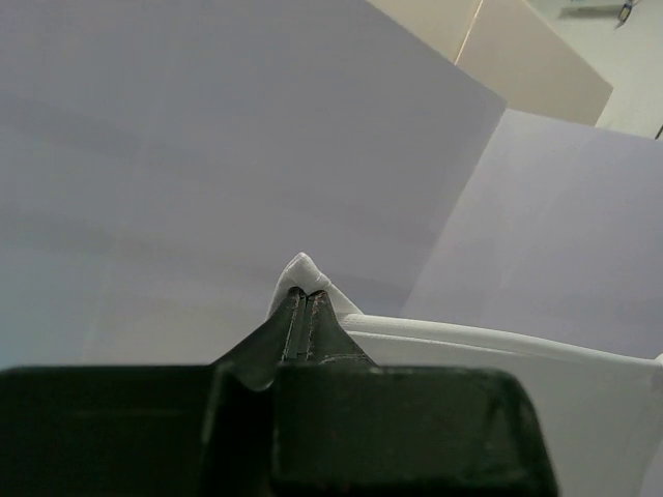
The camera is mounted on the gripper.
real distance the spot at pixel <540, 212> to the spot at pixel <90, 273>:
99.9 cm
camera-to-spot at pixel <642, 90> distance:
232.8 cm
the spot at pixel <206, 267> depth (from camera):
88.8 cm
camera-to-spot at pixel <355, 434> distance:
3.1 cm
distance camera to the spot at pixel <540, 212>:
97.1 cm
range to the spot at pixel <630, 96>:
236.8 cm
